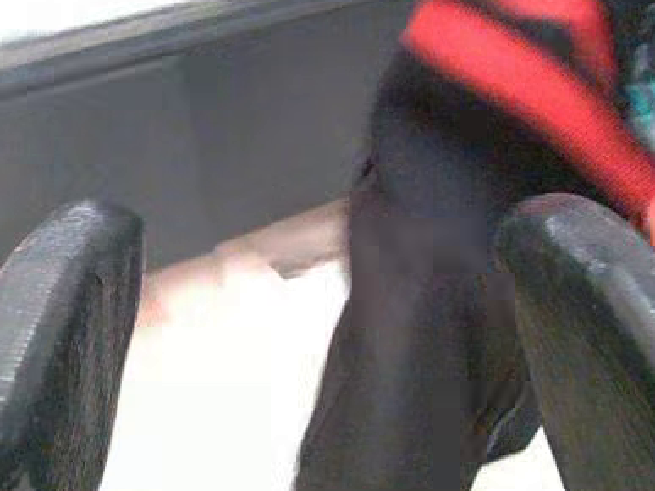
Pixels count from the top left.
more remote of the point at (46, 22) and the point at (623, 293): The point at (46, 22).
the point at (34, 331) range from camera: 6.1 centimeters.
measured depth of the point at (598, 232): 8.4 centimeters.
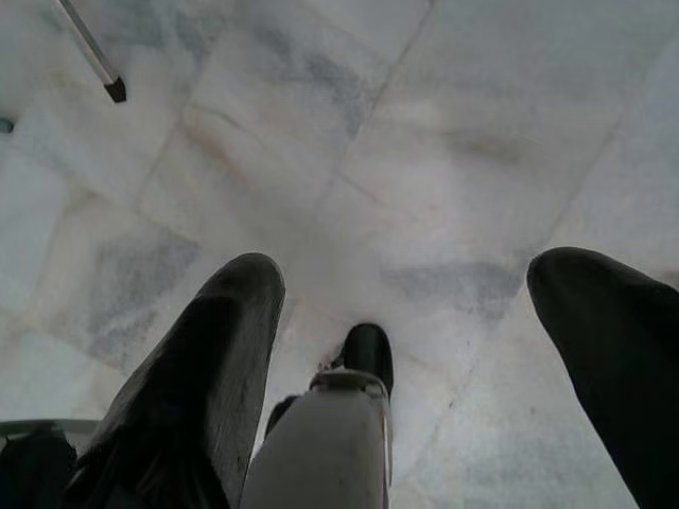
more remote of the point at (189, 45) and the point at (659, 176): The point at (189, 45).
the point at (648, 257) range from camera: 59.3 centimeters.
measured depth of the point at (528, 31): 62.6 centimeters.
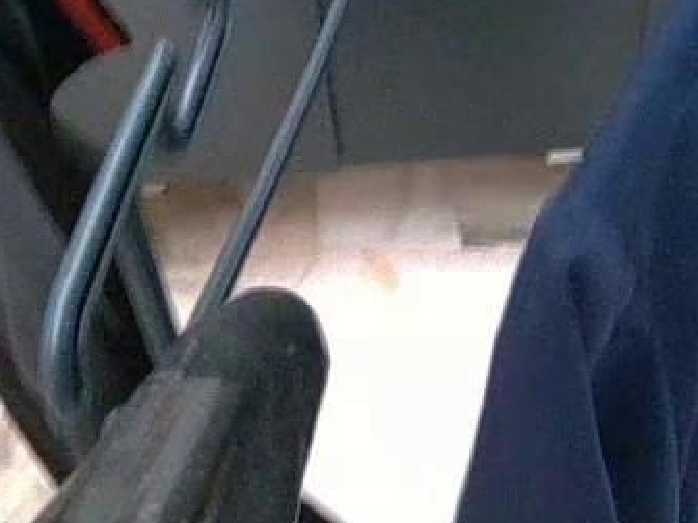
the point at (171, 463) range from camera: 6.3 centimeters.
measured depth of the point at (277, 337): 8.4 centimeters.
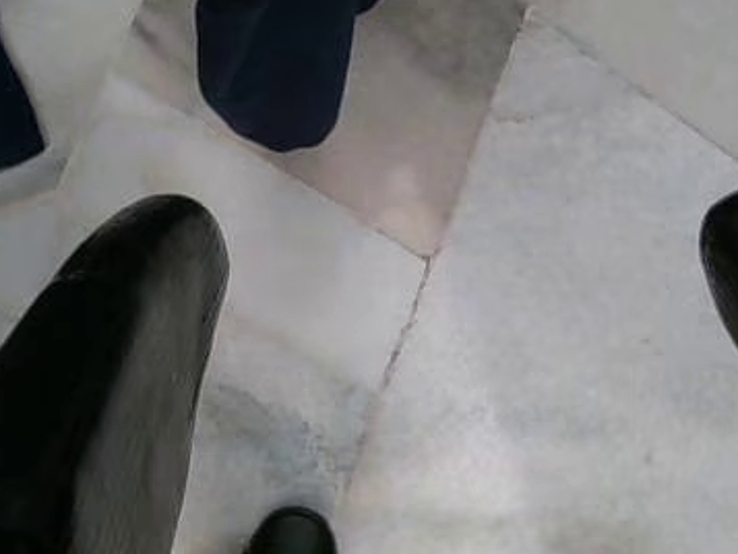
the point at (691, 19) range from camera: 70.9 centimeters.
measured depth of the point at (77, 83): 67.8 centimeters.
